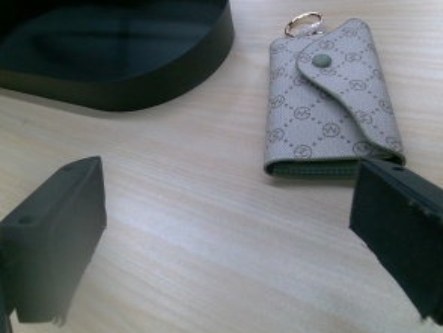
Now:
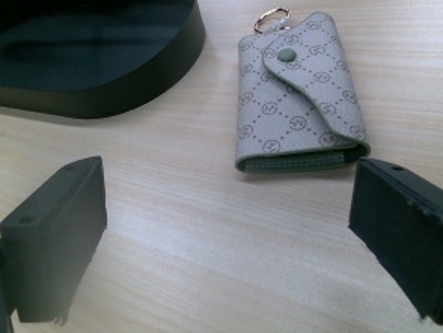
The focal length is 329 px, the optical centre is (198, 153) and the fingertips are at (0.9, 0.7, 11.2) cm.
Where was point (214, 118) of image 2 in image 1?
[243, 119]
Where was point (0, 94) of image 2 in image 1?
[26, 81]
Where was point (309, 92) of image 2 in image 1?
[345, 99]
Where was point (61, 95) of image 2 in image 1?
[85, 86]
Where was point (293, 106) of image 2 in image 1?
[326, 112]
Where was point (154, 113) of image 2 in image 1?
[181, 110]
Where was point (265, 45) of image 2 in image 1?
[299, 50]
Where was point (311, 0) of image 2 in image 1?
[344, 6]
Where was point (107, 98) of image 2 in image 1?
[133, 92]
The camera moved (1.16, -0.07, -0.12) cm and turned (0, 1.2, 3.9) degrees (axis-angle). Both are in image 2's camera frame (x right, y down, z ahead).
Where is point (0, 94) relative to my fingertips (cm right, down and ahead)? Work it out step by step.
Match in image 1: (26, 81)
Lens distortion: small
Corrected for the turn = (26, 81) rotated by (0, -1.2, -3.9) degrees = (13, 92)
Disparity in x = 13 - 0 = 13 px
Pixels from centre = 13 - 198 = -185 px
Depth = (focal length · move right - pixels from centre · move ahead) / disparity = (329 · 1.16 - (-185) · (-0.12)) / 13 = (381.64 - 22.2) / 13 = 359.44 / 13 = 27.6 cm
Right of the camera = (x - centre x) · depth / focal length = (0 - 198) · 27.6 / 329 = -16.6 cm
Down from the camera = (y - centre y) · depth / focal length = (94 - 153) · 27.6 / 329 = -4.9 cm
From the fingertips = (right, down, depth) - fingertips = (-16.6, -4.9, 27.6) - (0.9, 0.7, 11.2) = (-17.5, -5.6, 16.4) cm
Between the fingers? no
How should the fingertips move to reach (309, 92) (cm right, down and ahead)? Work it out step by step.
Match in image 1: (345, 99)
Lens distortion: small
Corrected for the turn = (345, 99) rotated by (0, -1.2, -3.9) degrees = (333, 90)
Disparity in x = 333 - 309 = 24 px
Pixels from centre = 333 - 198 = 135 px
Depth = (focal length · move right - pixels from centre · move ahead) / disparity = (329 · 1.16 - 135 · (-0.12)) / 24 = (381.64 - (-16.2)) / 24 = 397.84 / 24 = 16.6 cm
Right of the camera = (x - centre x) · depth / focal length = (309 - 198) · 16.6 / 329 = 5.6 cm
Down from the camera = (y - centre y) · depth / focal length = (92 - 153) · 16.6 / 329 = -3.1 cm
From the fingertips = (right, down, depth) - fingertips = (5.6, -3.1, 16.6) - (0.9, 0.7, 11.2) = (4.7, -3.8, 5.4) cm
Between the fingers? no
